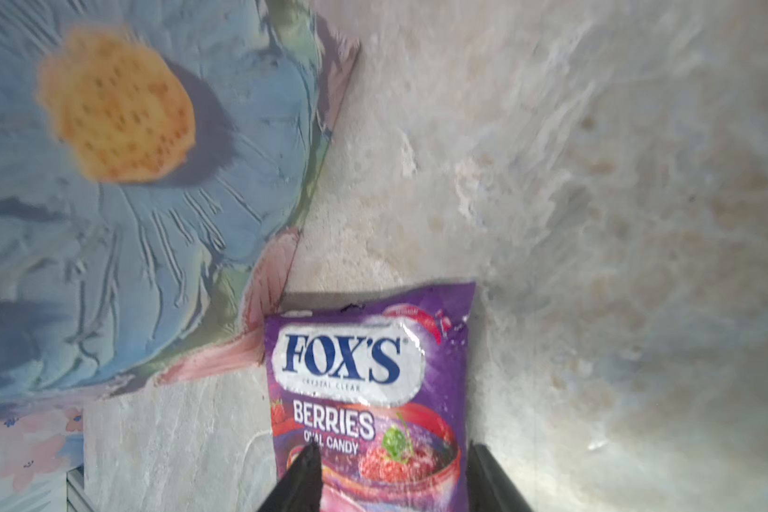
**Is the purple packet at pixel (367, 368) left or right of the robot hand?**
left

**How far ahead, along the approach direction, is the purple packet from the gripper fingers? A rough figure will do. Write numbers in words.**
two inches

